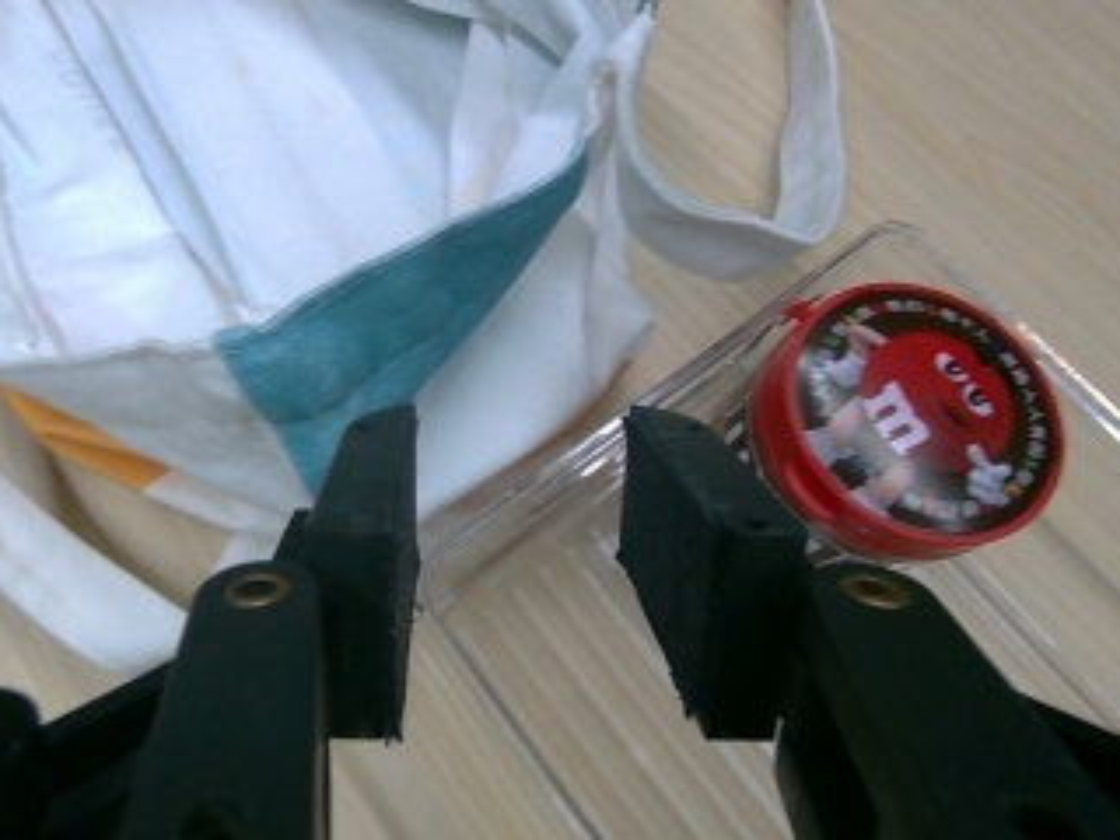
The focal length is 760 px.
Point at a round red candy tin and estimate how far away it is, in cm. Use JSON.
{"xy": [904, 428], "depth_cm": 16.7}
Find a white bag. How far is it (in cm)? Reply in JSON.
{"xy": [264, 215], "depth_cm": 27.4}
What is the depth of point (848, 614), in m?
0.067
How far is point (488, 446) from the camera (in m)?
0.179
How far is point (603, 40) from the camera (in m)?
0.209
